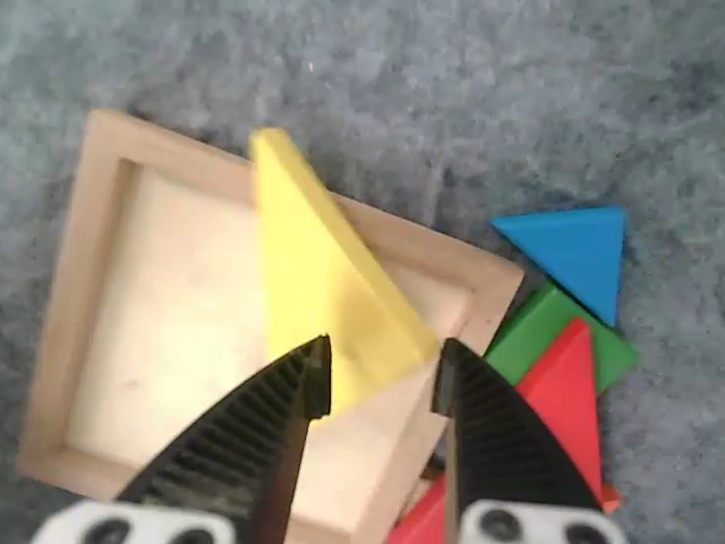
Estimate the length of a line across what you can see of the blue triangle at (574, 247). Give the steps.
True span ≈ 2.4 cm
Edge pixels: (550, 276), (609, 207)
Span in pixels = sqrt((609 - 550)^2 + (276 - 207)^2) = 91 px
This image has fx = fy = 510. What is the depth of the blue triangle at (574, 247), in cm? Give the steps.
Distance from the camera = focal length * true span / span in pixels = 510 * 2.4 / 91 = 13.5 cm
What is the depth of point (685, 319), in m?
0.16
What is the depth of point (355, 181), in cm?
14.9
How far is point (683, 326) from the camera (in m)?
0.16
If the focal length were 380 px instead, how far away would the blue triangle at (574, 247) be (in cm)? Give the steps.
Distance from the camera = focal length * true span / span in pixels = 380 * 2.4 / 91 = 10.0 cm
